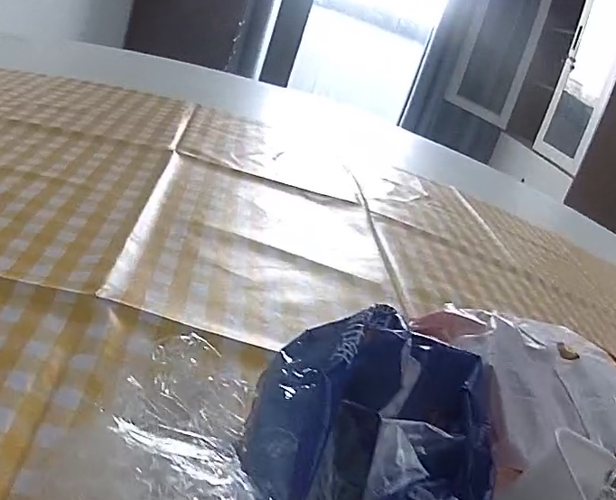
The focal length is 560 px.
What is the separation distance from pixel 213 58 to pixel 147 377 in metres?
2.293

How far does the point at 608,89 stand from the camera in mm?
2214

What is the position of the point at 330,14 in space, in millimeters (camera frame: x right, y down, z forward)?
(214, -1527, 3390)

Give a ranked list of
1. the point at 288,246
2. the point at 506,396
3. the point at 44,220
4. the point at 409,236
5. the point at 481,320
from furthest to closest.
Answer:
the point at 409,236
the point at 288,246
the point at 44,220
the point at 481,320
the point at 506,396

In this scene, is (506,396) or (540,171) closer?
(506,396)

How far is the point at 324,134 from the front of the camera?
0.795 meters

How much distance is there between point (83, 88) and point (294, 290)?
47.4 centimetres

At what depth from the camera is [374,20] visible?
11.144 feet

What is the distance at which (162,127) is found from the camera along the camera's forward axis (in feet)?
1.898

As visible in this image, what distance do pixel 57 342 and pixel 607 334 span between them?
539 mm

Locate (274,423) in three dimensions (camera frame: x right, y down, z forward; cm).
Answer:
(-1.0, 5.6, 17.3)

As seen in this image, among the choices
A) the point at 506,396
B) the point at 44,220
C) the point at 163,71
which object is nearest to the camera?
the point at 506,396

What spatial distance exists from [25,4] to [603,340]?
4.496 ft

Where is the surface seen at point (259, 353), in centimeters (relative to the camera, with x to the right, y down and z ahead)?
(-2.4, 5.1, 27.1)

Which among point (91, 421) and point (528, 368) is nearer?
point (91, 421)

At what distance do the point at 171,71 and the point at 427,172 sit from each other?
1.481 feet

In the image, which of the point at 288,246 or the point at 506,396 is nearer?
the point at 506,396

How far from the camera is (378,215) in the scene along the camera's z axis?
1.789 ft

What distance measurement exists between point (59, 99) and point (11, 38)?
0.528m

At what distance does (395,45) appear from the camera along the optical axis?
3.466m

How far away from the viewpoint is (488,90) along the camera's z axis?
10.516 feet

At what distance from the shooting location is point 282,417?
0.567 feet

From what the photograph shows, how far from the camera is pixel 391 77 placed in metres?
3.547
